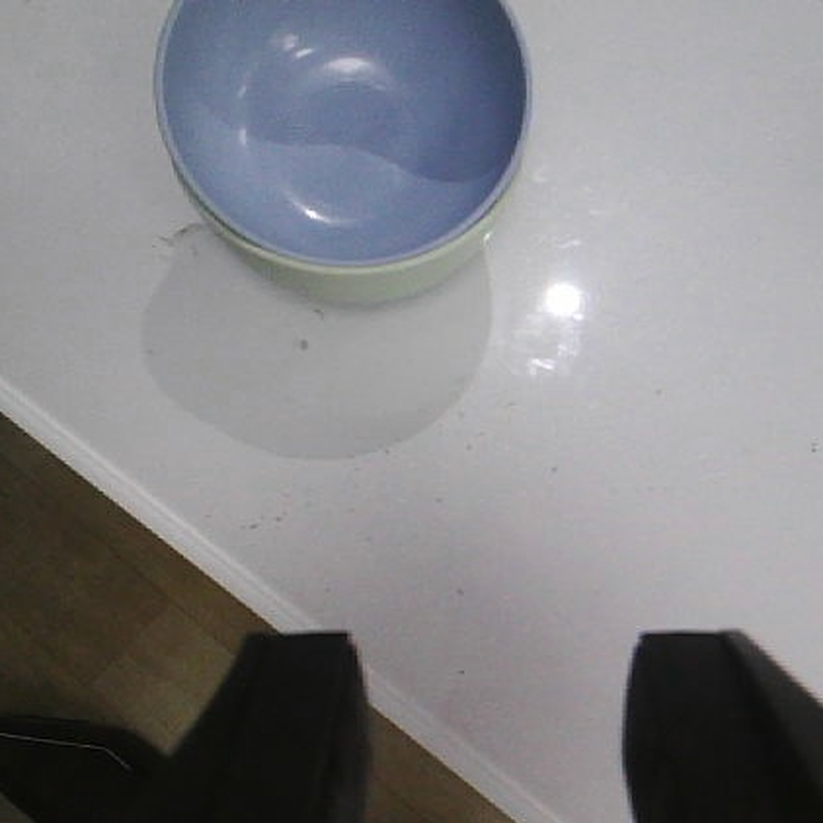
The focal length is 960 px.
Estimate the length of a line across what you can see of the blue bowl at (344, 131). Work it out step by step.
Real size ≈ 13.0 cm
Opposite edges: (164, 133), (523, 133)
Size in the image = 523 - 164 = 359 px
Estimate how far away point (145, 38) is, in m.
0.448
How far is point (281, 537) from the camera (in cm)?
35.7
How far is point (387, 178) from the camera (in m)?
0.403
